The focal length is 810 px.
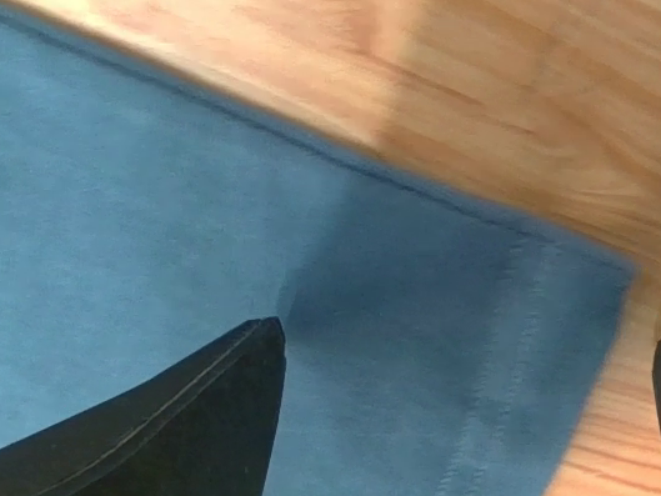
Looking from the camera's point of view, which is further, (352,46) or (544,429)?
(544,429)

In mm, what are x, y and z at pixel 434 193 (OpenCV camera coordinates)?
(19, -10, 142)

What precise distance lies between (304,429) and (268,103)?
7.2cm

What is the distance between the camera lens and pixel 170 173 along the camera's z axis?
15.2 centimetres

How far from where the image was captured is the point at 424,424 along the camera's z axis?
0.550 ft

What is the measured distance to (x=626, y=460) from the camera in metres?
0.161

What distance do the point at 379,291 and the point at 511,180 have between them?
0.112ft

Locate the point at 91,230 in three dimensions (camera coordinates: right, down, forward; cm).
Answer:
(-4.4, -0.3, 16.2)

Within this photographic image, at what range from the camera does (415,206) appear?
0.144m

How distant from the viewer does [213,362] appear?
0.408ft

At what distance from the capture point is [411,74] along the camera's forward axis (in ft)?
0.435

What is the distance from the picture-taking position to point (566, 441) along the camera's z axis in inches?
6.39

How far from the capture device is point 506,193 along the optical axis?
0.455 ft

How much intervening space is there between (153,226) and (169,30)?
1.49 inches

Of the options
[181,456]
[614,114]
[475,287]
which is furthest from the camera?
[475,287]

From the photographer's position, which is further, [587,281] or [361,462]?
[361,462]

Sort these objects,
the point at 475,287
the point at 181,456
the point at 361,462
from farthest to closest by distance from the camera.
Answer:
1. the point at 361,462
2. the point at 475,287
3. the point at 181,456

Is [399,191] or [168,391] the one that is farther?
[399,191]

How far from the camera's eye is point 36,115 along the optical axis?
15.2cm

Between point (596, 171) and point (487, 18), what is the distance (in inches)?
1.26

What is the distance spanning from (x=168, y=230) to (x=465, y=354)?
61 millimetres

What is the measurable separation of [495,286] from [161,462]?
73mm

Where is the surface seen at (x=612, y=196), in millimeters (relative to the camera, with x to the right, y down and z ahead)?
(49, -9, 134)
